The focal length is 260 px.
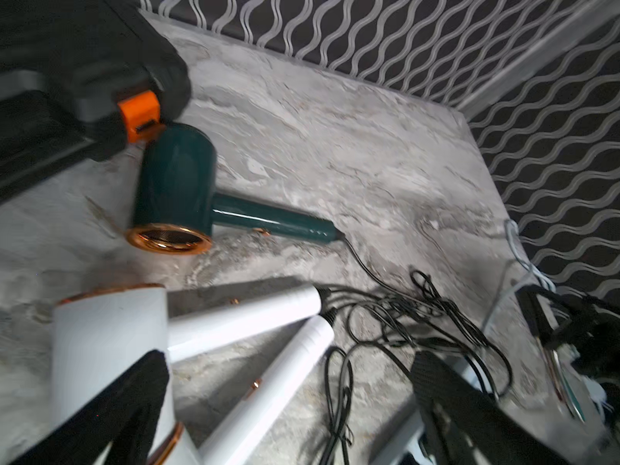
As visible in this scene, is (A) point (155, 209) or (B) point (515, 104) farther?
(B) point (515, 104)

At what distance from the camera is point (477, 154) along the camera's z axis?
70.6cm

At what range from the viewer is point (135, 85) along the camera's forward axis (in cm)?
22.8

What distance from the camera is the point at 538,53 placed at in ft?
2.12

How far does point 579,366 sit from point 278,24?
25.38 inches

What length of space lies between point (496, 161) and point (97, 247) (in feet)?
2.94

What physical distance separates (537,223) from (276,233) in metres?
0.69

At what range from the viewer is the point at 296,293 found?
0.965 ft

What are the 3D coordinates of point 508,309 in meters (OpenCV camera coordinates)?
(0.377, 0.136, 0.537)

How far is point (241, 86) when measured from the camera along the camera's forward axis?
38.7cm

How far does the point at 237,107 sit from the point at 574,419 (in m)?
0.77

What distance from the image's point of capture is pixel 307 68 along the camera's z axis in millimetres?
479

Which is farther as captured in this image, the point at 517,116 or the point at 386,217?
the point at 517,116

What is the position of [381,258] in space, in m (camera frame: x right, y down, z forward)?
(0.108, 0.036, 0.417)

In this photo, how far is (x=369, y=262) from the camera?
1.321 ft

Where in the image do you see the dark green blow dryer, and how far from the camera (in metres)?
(174,189), 0.221 metres

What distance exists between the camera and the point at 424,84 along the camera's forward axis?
0.67 meters

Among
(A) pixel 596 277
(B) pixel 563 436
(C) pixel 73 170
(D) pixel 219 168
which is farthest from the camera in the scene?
(A) pixel 596 277
